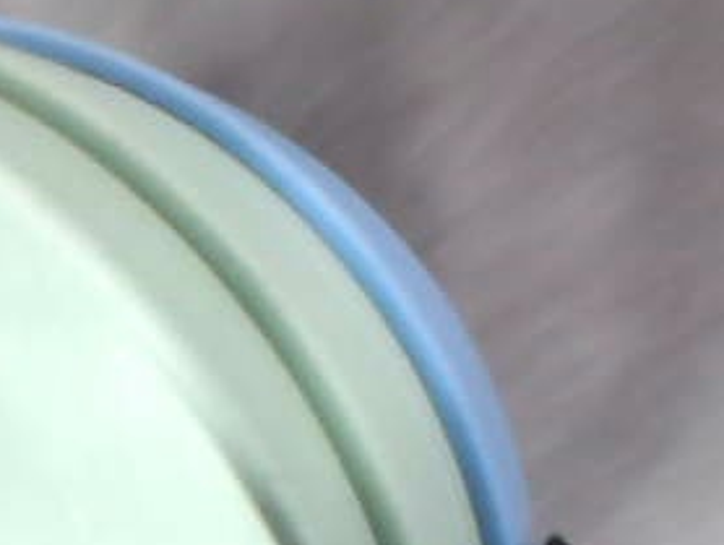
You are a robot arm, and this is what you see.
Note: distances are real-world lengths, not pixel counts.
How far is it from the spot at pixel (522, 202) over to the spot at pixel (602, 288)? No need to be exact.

2 centimeters

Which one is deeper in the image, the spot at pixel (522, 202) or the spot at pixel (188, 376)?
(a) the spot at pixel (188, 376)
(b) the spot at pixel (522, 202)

b

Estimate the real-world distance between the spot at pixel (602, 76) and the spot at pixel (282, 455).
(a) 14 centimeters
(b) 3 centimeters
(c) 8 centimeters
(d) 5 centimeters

a

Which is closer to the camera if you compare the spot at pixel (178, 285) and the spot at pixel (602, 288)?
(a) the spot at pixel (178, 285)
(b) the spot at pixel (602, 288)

a

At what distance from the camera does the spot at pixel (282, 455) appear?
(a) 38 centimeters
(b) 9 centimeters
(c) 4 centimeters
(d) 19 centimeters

b

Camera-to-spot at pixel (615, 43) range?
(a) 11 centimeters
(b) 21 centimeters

b

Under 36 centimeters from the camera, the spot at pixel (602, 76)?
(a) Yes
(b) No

a

